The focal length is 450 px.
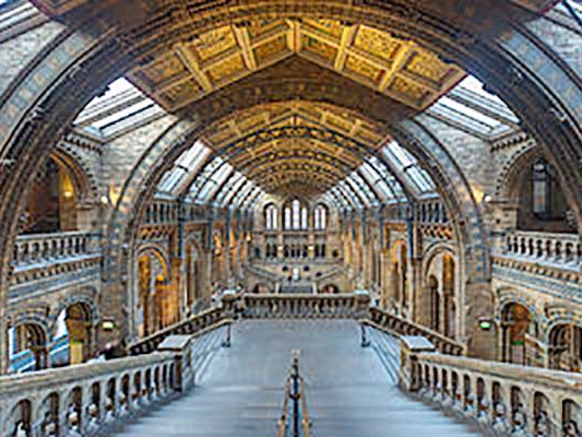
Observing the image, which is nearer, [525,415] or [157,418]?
[525,415]

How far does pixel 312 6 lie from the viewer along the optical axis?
345 inches

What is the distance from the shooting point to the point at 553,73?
816 centimetres

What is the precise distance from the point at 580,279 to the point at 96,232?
13670 millimetres

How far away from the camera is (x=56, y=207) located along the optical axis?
60.7ft

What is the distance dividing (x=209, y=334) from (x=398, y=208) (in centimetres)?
1306

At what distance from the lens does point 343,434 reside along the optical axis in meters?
5.54

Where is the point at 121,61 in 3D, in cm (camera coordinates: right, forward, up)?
(-336, 897, 311)

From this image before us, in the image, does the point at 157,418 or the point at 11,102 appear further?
the point at 11,102

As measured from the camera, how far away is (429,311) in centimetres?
2095

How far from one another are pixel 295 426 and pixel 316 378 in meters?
5.91

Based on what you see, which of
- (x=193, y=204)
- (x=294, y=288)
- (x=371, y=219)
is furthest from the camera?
(x=294, y=288)

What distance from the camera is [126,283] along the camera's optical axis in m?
15.1

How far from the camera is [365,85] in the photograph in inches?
538

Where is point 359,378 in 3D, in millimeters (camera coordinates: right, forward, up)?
(1551, 10117, -3606)

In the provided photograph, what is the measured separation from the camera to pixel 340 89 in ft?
46.2

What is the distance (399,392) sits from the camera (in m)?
8.65

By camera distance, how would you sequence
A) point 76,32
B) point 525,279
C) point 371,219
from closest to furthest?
point 76,32 → point 525,279 → point 371,219

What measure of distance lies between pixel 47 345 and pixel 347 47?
11.4 meters

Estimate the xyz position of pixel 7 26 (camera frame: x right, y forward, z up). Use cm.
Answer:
(-499, 795, 337)

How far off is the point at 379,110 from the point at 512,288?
267 inches

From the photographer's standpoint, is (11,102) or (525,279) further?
(525,279)

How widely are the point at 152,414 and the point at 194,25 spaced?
7018mm
